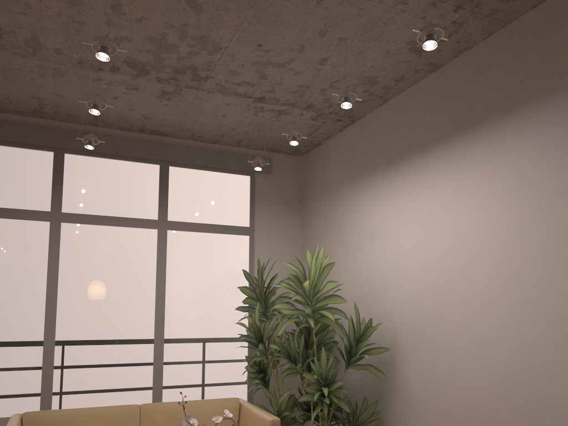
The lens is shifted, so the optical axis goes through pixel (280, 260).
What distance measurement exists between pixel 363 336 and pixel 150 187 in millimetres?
2730

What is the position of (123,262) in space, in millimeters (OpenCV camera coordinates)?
(-1587, 15, 4947)

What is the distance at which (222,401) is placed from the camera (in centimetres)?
400

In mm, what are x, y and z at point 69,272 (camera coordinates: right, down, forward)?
(-2040, 117, 4738)

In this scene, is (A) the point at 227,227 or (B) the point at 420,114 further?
(A) the point at 227,227

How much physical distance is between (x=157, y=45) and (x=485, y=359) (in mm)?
3070

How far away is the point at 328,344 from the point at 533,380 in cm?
192

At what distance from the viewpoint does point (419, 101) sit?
12.9 feet

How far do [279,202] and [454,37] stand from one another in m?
2.82

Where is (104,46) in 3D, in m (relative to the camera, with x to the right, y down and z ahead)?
(-0.95, -1.16, 2.65)

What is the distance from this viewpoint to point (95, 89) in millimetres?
4113

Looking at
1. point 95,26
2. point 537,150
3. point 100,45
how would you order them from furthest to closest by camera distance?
point 95,26
point 537,150
point 100,45

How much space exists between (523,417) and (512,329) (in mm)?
519

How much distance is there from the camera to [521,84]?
9.92 ft

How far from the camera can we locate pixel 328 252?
518 cm

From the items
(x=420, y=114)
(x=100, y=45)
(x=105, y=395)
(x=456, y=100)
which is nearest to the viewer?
(x=100, y=45)

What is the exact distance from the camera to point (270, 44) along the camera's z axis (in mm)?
3388

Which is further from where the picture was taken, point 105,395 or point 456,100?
point 105,395

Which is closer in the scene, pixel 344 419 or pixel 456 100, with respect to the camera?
pixel 456 100

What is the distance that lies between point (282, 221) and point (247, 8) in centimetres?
293

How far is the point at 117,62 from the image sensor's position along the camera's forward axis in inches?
144

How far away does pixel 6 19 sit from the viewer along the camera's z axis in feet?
10.2

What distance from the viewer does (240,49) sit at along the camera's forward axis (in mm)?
3463
